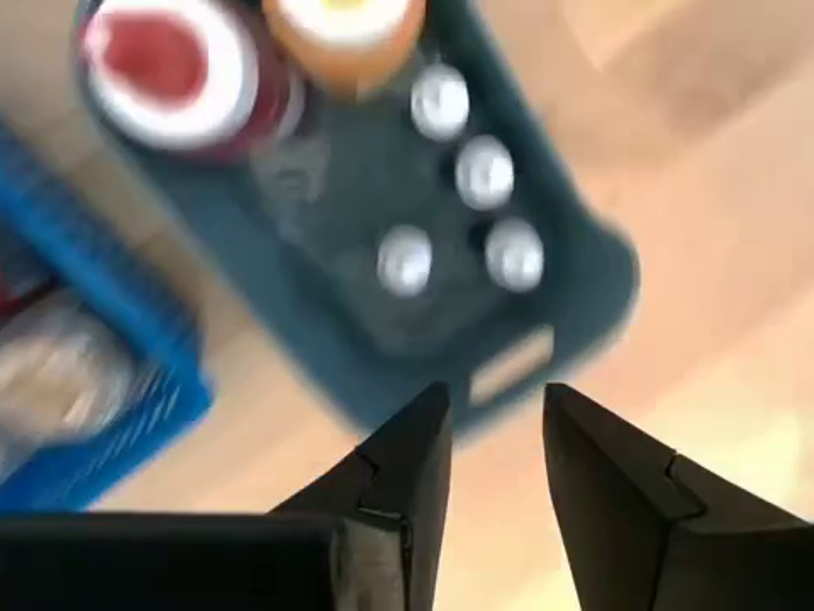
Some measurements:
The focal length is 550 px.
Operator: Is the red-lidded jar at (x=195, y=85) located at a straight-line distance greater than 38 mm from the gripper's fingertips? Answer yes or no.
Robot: yes
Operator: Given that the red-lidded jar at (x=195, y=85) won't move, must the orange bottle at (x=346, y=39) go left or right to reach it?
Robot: left
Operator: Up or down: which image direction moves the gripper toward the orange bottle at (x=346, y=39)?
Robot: up
